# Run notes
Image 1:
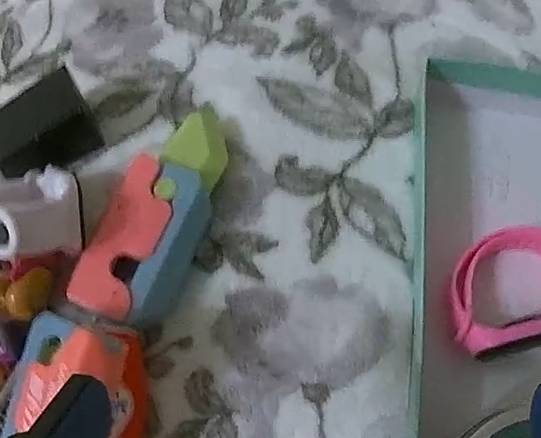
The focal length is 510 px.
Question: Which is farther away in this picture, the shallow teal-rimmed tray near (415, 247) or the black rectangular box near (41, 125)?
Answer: It's the black rectangular box.

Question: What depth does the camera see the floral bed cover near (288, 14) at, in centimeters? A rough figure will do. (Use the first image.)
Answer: That's 28 centimetres.

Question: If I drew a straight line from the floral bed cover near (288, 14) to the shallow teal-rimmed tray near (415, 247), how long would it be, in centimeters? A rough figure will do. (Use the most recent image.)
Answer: I get 16 centimetres.

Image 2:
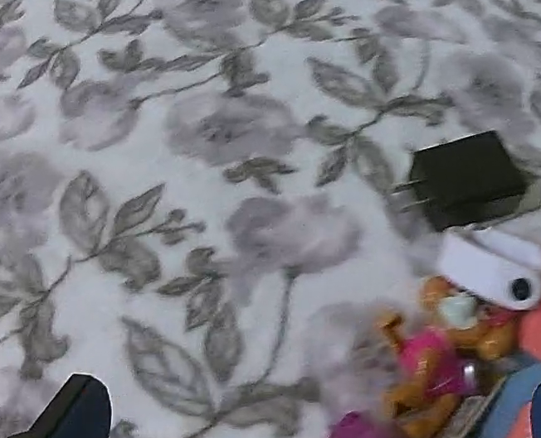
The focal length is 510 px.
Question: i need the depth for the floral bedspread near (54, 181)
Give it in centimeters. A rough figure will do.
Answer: Its depth is about 27 centimetres.

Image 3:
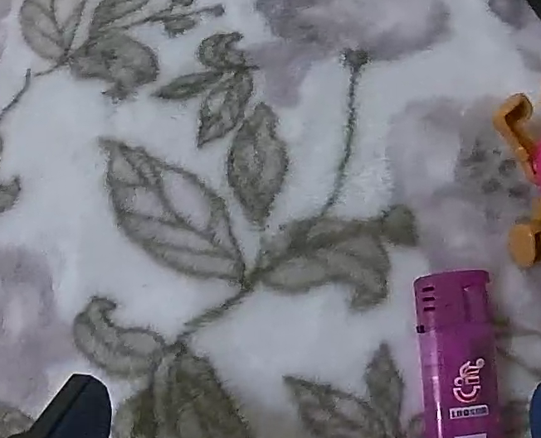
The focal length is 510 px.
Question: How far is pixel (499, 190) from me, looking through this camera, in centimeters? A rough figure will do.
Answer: Roughly 14 centimetres from the viewpoint.

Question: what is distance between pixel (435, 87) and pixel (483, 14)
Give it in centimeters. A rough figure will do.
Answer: ~4 centimetres

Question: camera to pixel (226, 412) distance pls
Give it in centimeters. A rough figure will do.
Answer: I'd estimate 12 centimetres.

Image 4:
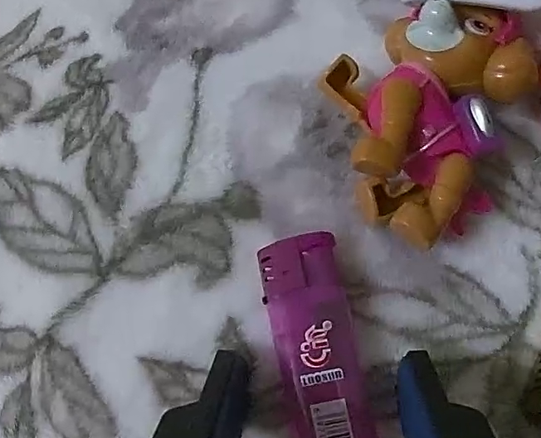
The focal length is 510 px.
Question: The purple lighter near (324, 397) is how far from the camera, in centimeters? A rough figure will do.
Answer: The camera is 11 centimetres from the purple lighter near (324, 397).

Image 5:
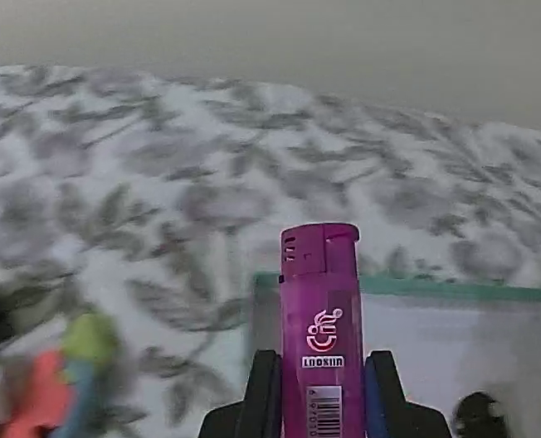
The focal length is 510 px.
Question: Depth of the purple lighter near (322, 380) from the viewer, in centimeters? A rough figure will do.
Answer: Its depth is about 11 centimetres.

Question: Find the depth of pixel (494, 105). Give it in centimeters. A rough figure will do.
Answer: 52 centimetres or so.

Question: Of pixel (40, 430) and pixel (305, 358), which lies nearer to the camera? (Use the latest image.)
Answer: Pixel (305, 358) is the nearer one.

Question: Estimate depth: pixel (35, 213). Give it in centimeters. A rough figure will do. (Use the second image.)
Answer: Roughly 26 centimetres.

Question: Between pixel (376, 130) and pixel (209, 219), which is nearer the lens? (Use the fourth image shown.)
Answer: Pixel (376, 130) sits closer.

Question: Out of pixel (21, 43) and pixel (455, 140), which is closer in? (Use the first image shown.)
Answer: Pixel (455, 140), by the look of it.

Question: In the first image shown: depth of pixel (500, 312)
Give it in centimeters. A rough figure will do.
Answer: It's roughly 19 centimetres from the lens.

